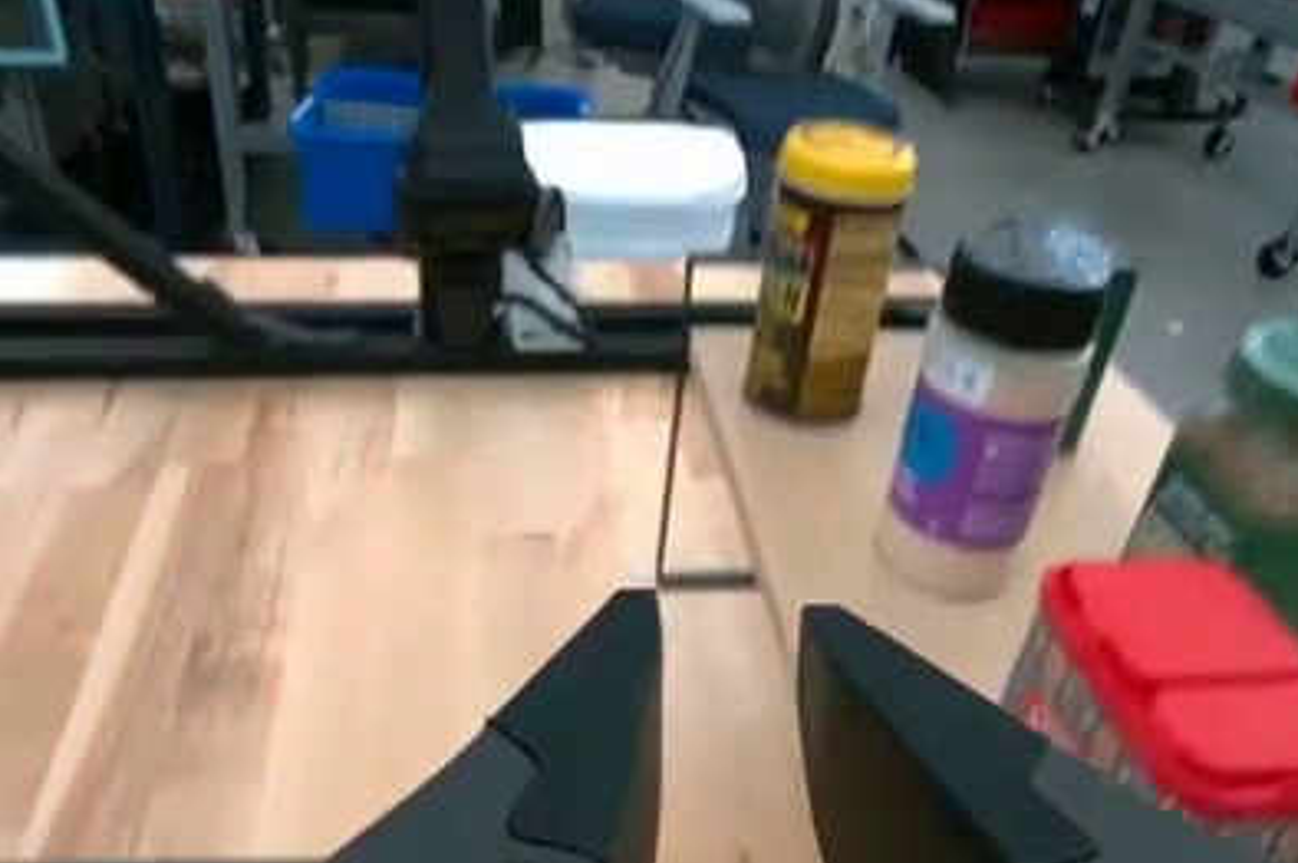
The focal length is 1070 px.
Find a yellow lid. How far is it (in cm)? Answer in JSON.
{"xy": [845, 159], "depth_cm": 36.9}
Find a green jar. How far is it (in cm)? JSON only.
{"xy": [1276, 489], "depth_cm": 26.6}
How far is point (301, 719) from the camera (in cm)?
47.2
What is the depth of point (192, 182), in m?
3.000
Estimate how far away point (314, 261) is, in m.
0.856
